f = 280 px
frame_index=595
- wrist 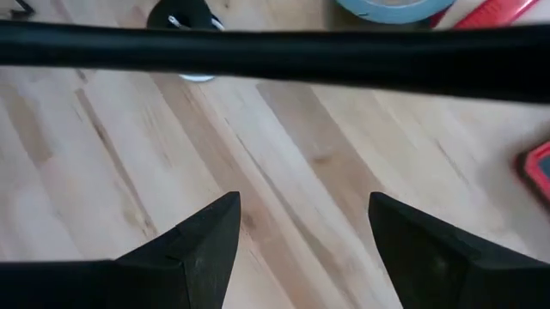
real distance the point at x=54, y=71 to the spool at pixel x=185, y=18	19 centimeters
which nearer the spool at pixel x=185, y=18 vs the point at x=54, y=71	The spool at pixel x=185, y=18
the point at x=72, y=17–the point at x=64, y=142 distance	15 centimeters
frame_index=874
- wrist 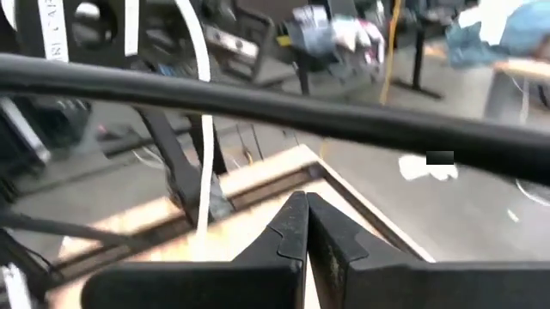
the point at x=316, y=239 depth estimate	8 centimeters
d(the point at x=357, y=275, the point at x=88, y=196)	271 centimeters
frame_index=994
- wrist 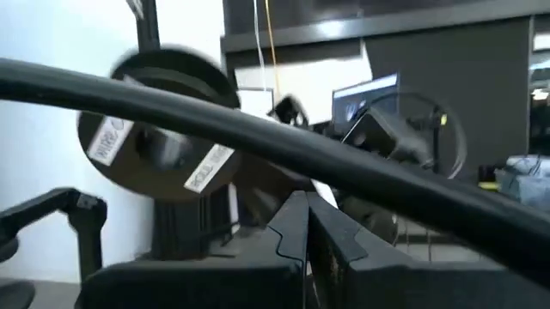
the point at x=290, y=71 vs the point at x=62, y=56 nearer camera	The point at x=62, y=56
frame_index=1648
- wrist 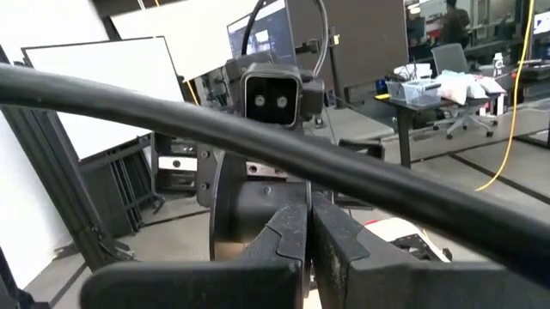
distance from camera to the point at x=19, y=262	237 centimeters
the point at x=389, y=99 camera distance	241 centimeters
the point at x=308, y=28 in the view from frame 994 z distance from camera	296 centimeters
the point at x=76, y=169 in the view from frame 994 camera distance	246 centimeters
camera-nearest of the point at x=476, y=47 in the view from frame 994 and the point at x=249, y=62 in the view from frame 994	The point at x=476, y=47 in the view from frame 994
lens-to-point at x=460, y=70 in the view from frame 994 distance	265 centimeters
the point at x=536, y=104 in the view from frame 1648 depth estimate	342 centimeters
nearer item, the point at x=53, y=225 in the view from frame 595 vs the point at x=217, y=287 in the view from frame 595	The point at x=217, y=287 in the view from frame 595
